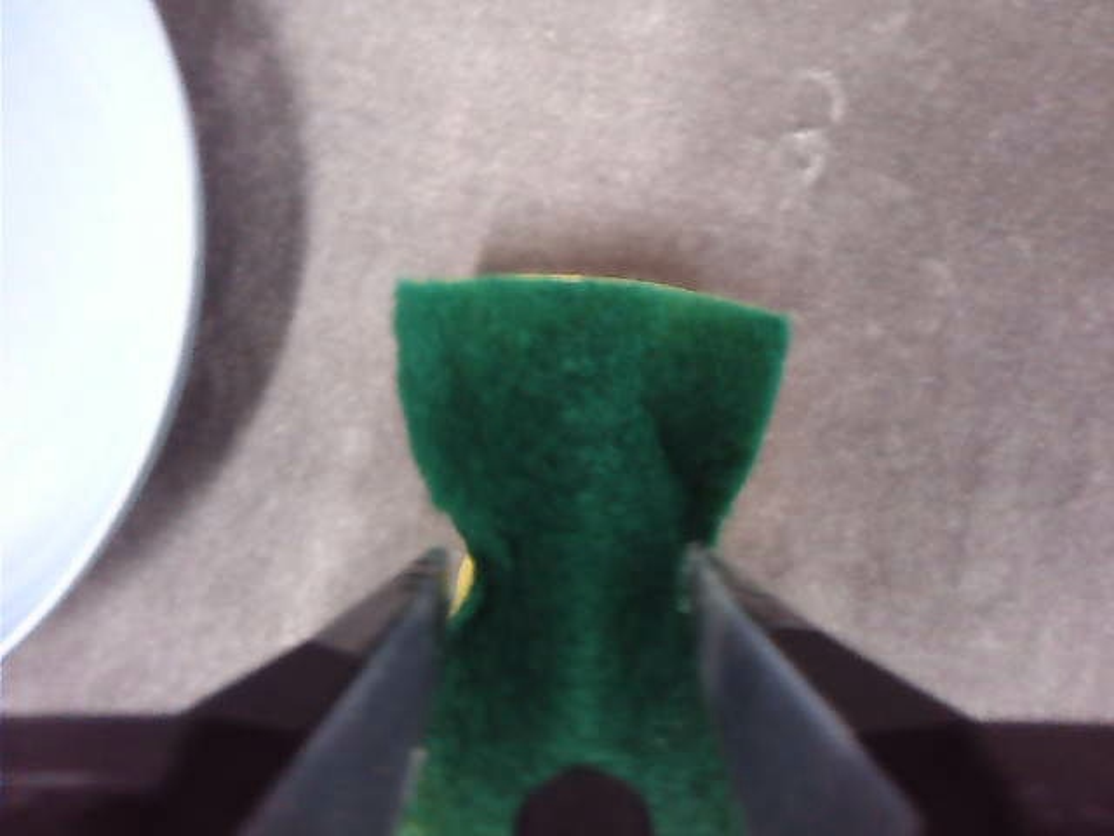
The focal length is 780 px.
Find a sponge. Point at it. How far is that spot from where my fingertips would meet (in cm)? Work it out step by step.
Where the fingertips would meet: at (570, 567), depth ≈ 13.4 cm
Sponge: at (585, 417), depth ≈ 12.7 cm
Forward = object depth − fingertip depth = 12.7 − 13.4 = -0.7 cm
Right of the fingertips ≈ 0.3 cm
Down from the fingertips ≈ -2.6 cm
Total distance = √(forward² + right² + down²) = √((-0.7)² + 0.3² + (-2.6)²) = 2.7 cm
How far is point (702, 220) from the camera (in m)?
0.16
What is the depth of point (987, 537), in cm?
15.9
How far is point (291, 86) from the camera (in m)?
0.17
